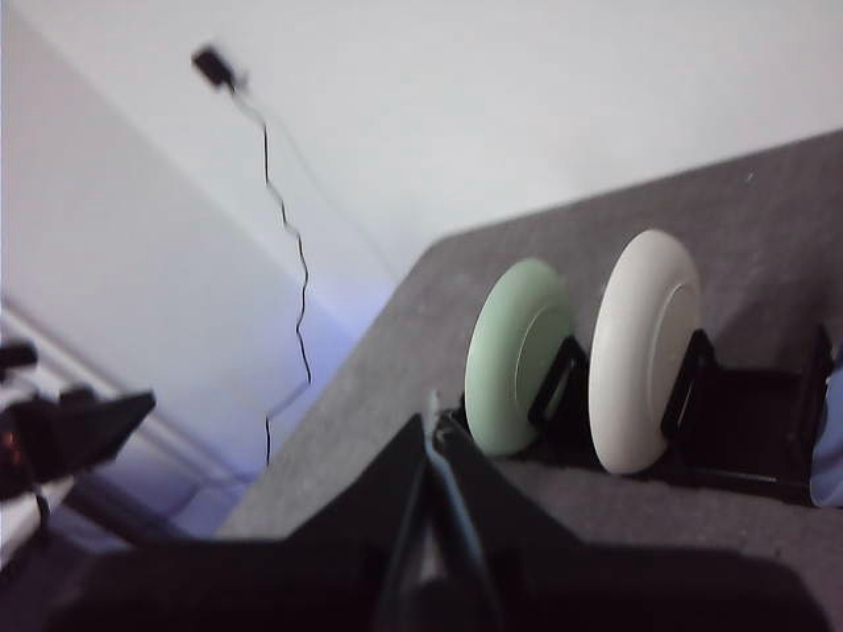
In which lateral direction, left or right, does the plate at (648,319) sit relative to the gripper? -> right
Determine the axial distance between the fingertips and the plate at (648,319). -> 10.7 inches
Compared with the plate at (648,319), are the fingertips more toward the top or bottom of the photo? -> bottom
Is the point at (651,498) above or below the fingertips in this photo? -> below
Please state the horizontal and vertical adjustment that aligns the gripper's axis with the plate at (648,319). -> 6.0 inches to the right, then 3.2 inches down
